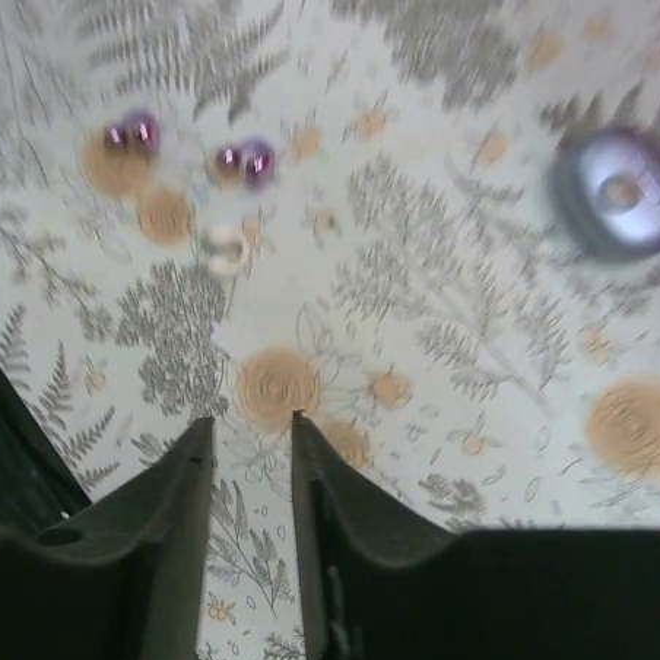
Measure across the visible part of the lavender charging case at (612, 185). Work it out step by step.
Physical size ≈ 6.2 cm
Endpoints: (583, 139), (656, 253)
Size in the image = √((656 − 583)² + (253 − 139)²) = 135 px
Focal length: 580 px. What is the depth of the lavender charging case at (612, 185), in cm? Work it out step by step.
Depth = focal length × physical size / size in the image = 580 × 6.2 / 135 = 26.6 cm
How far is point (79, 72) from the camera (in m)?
0.307
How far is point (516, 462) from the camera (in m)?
0.274
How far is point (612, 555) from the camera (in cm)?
3.3
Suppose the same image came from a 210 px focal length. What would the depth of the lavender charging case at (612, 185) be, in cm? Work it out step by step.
Depth = focal length × physical size / size in the image = 210 × 6.2 / 135 = 9.6 cm
